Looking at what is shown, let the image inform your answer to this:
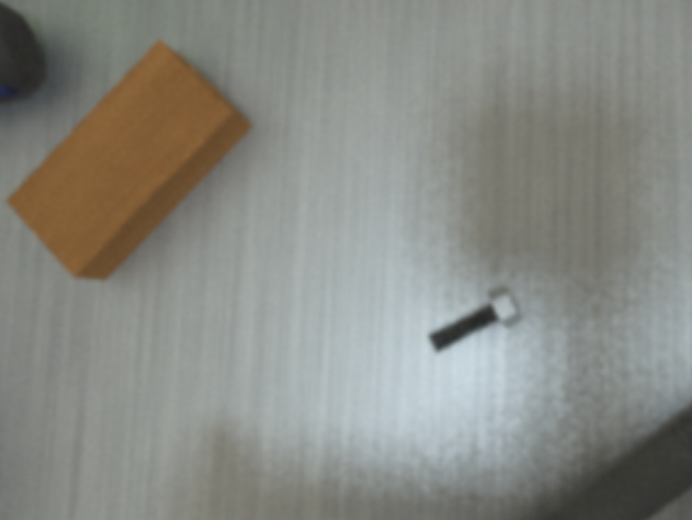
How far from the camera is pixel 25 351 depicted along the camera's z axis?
211mm

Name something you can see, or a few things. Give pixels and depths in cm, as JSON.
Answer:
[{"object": "marker", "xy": [630, 494], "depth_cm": 16.7}, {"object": "block", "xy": [127, 164], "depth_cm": 19.2}, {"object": "bolt", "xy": [479, 319], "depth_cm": 18.1}]

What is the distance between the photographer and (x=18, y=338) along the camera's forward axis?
212mm

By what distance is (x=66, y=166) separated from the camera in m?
0.195

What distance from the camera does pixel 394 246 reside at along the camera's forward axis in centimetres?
19.3

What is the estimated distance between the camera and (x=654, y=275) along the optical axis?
7.08 inches

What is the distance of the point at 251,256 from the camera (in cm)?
20.0
